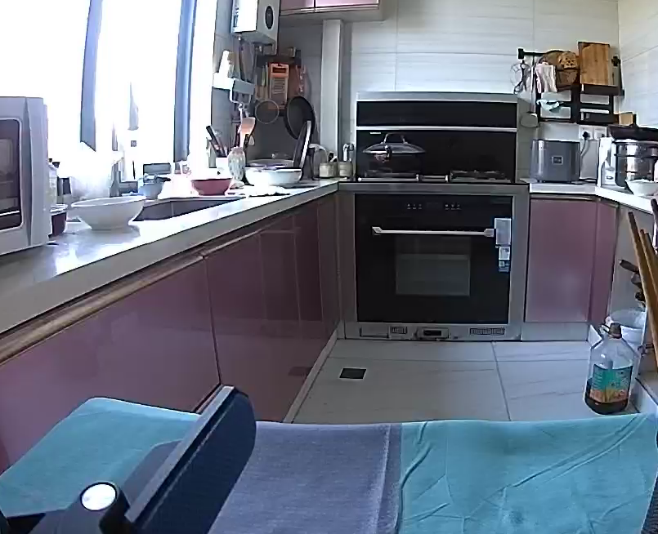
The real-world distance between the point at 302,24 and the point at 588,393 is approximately 2.44m.
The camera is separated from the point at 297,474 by 0.34m.
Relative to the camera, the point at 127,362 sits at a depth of 0.76m.
